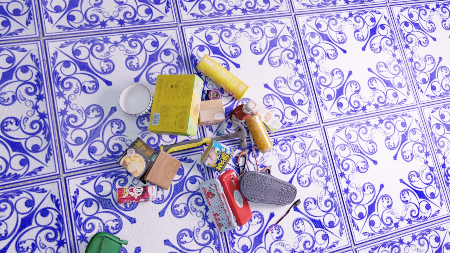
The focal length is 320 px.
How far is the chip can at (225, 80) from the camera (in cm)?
124.2
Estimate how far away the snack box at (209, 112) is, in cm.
119.3
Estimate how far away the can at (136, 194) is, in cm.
110.9
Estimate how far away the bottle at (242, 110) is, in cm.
116.4
